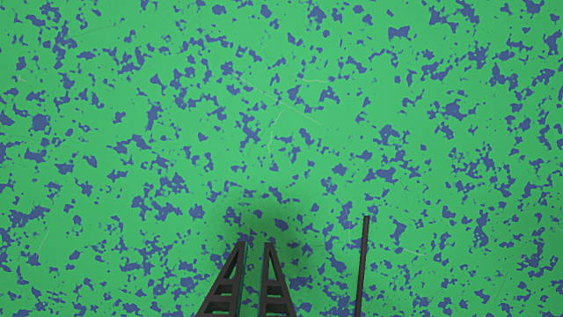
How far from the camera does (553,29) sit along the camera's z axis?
0.140 metres

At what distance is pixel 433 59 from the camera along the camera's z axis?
0.140m

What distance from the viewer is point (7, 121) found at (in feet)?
0.457

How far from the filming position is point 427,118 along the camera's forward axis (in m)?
0.144

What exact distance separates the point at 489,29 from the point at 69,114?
0.699 feet

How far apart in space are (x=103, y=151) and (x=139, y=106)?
0.030 meters

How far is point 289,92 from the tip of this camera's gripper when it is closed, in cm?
7.5

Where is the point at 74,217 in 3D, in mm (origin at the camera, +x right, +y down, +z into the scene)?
(-107, 31, 146)

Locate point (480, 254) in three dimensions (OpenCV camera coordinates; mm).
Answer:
(108, 52, 153)

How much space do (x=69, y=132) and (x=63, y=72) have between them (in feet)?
0.096

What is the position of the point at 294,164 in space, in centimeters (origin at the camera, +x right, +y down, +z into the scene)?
(0.7, 0.3, 14.5)

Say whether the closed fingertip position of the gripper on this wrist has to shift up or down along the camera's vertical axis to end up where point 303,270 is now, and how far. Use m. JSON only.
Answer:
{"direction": "down", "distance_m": 0.024}

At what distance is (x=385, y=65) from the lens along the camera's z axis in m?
0.140

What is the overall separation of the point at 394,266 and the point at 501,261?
0.059 meters

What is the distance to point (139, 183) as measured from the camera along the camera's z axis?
0.473ft

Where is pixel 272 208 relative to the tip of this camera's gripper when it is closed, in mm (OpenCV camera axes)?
(6, -10, 29)

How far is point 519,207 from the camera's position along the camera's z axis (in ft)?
0.492

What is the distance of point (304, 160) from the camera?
145 millimetres

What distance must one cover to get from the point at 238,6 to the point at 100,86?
3.09 inches

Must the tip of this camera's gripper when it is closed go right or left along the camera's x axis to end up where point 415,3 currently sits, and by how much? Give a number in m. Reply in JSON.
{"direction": "right", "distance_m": 0.076}

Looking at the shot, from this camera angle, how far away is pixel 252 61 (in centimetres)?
13.9

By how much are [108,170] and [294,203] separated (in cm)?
9.7
